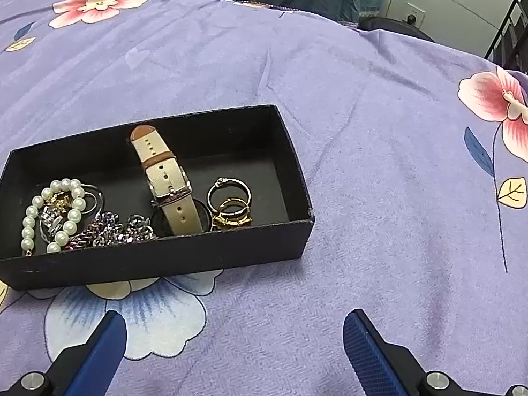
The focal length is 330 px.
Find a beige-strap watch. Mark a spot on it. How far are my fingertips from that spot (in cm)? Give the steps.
Where the fingertips would meet: at (235, 315), depth: about 12.9 cm
Beige-strap watch: at (167, 179), depth: about 16.0 cm
Ahead = object depth - fingertip depth = 16.0 - 12.9 = 3.1 cm
Right of the fingertips: about -3.3 cm
Down from the fingertips: about -5.9 cm
Straight-line distance = sqrt(ahead^2 + right^2 + down^2) = sqrt(3.1^2 + (-3.3)^2 + (-5.9)^2) = 7.4 cm
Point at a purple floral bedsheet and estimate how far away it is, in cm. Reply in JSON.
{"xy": [479, 227], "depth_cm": 19.2}
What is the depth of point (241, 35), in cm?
34.2
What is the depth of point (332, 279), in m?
0.18
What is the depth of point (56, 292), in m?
0.19
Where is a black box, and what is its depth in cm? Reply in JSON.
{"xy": [247, 145], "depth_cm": 23.3}
